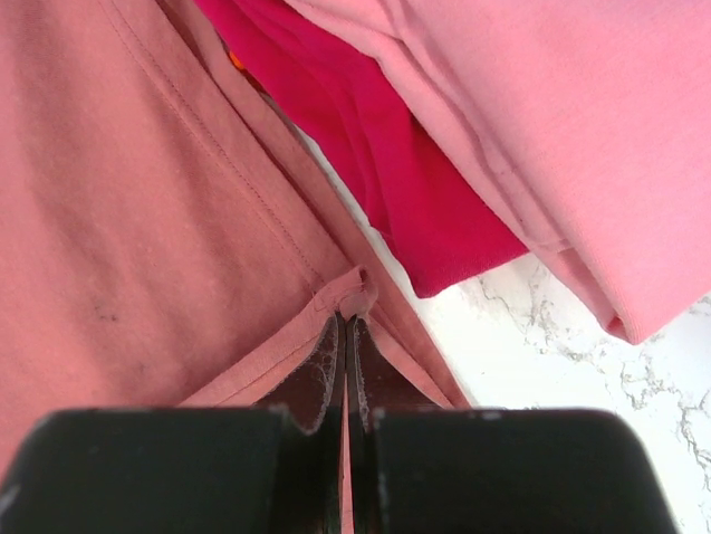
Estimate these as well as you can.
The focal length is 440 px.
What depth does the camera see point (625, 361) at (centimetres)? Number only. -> 18.6
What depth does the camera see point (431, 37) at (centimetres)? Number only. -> 10.5
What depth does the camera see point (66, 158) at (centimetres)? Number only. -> 18.4
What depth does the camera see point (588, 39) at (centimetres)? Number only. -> 9.7
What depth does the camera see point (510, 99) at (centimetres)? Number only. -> 10.0
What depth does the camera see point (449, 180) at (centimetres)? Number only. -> 12.8
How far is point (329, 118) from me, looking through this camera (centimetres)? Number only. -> 16.2
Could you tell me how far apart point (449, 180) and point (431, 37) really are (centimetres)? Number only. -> 3.9
